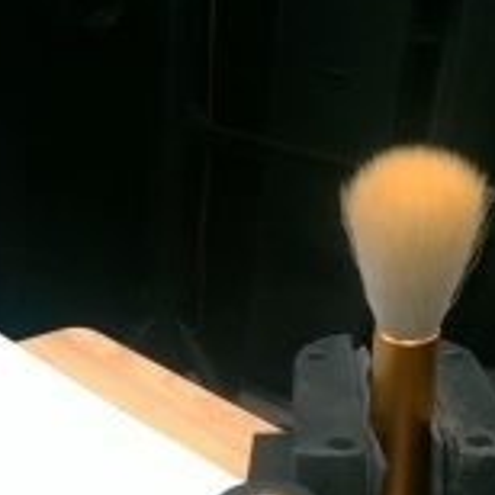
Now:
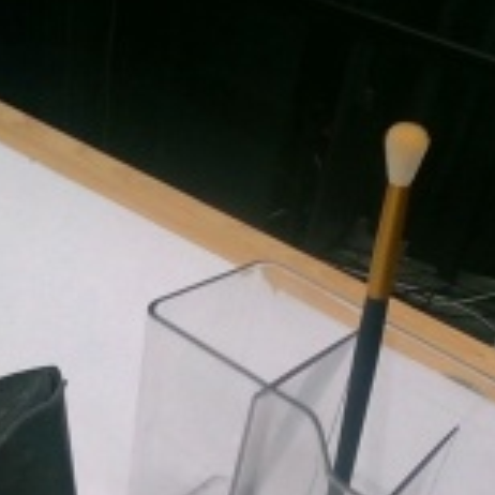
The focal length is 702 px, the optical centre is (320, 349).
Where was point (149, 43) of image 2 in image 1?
[237, 217]
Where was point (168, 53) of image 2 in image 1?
[255, 223]
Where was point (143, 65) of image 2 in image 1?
[232, 237]
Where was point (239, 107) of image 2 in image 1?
[324, 265]
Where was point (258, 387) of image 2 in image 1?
out of view
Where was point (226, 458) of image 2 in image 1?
out of view
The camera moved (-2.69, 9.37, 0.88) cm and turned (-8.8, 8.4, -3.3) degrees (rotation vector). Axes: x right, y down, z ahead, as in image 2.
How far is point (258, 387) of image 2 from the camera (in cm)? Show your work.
In image 1: out of view, so can't triangulate
Depth by eye ≈ 18.4 cm
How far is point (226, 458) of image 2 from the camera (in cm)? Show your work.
In image 1: out of view, so can't triangulate
Depth by eye ≈ 20.3 cm
